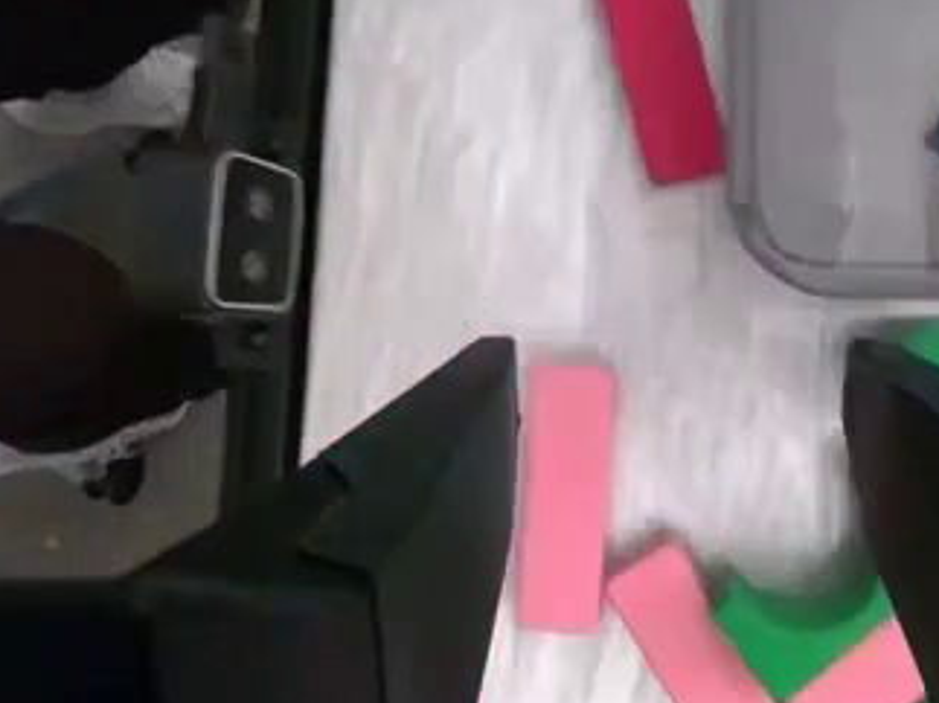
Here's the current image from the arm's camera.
> Suppose the image is mirrored across its horizontal midline. Is the red bar then left or right of centre?
right
> After mirroring the image left-to-right, is the red bar on the left or right side?
left
